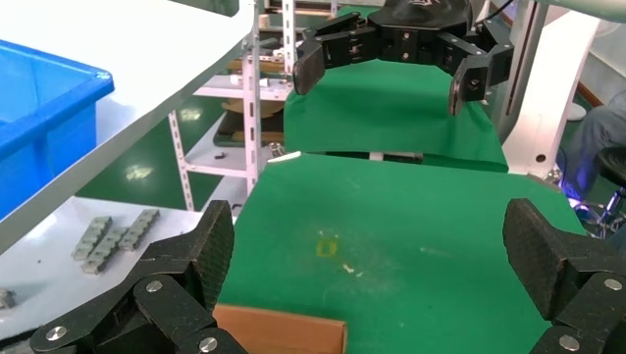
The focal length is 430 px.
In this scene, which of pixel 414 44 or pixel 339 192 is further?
pixel 339 192

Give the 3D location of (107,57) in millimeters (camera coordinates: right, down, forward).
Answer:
(-254, -148, 544)

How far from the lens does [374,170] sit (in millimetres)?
888

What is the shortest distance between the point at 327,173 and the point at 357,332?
38.8 centimetres

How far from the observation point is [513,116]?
6.163 feet

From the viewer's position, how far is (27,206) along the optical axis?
0.304m

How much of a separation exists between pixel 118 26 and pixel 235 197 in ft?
4.939

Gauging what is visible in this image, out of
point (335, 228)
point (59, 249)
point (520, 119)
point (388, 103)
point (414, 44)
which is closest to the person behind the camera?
point (414, 44)

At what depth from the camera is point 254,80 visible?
784 mm

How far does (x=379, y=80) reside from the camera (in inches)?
55.80

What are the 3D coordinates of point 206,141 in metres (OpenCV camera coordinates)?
(-0.482, -0.160, 1.982)

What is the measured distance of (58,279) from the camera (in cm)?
77.4

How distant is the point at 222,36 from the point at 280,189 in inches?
11.70

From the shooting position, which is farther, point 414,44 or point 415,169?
point 415,169

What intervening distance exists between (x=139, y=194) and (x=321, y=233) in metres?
1.790

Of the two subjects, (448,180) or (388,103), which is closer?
(448,180)

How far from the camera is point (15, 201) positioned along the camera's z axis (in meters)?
0.300

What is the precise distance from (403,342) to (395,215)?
0.876 feet

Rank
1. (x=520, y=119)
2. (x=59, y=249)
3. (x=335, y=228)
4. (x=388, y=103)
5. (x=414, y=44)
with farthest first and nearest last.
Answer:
(x=520, y=119), (x=388, y=103), (x=59, y=249), (x=335, y=228), (x=414, y=44)

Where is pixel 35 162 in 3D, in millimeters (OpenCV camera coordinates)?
(-193, -10, 307)

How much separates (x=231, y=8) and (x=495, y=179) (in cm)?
456.4

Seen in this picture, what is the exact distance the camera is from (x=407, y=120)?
1435 mm

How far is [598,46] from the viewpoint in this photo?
353.9 cm
